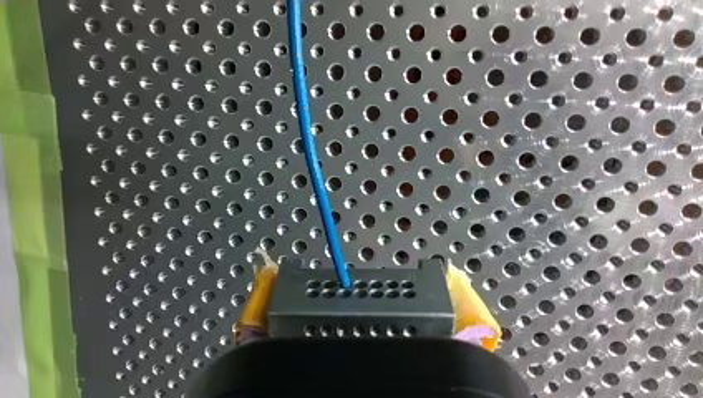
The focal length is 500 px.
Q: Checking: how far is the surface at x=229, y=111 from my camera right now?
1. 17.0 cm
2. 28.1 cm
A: 2
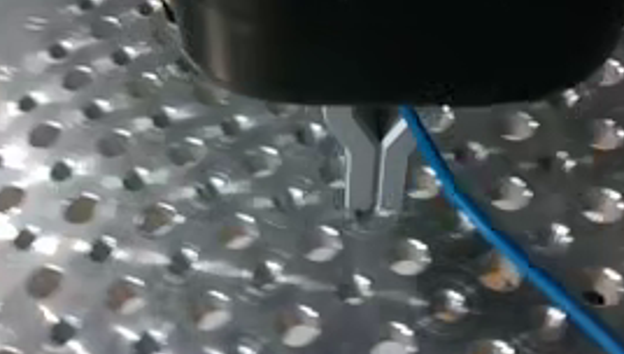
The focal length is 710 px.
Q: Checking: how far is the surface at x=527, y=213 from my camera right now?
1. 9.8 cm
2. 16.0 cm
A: 2
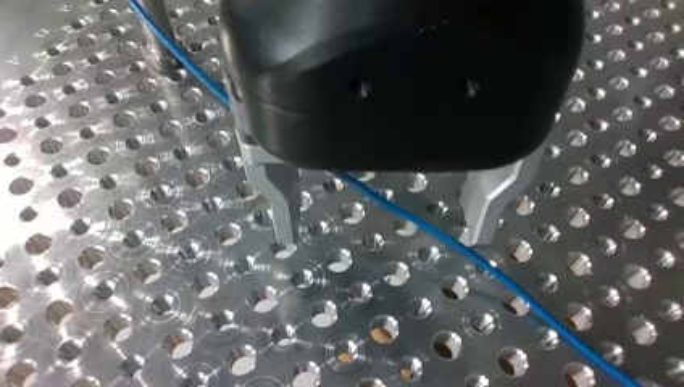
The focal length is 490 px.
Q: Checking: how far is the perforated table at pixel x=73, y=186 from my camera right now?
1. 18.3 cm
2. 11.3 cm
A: 1
